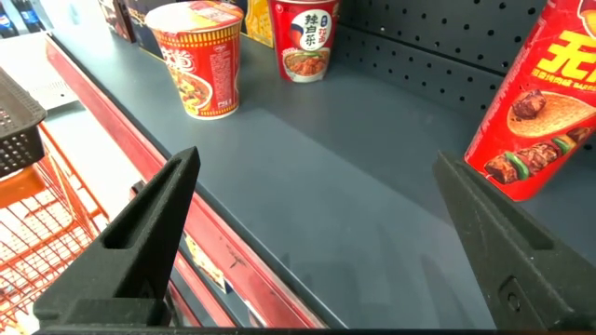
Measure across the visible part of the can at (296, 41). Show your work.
Actual size ≈ 7.8 cm
Endpoints: (275, 41), (332, 41)
Size in pixels = 332 - 275 = 57 px
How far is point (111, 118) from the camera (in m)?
0.394
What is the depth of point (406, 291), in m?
0.224
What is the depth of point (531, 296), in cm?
7.1
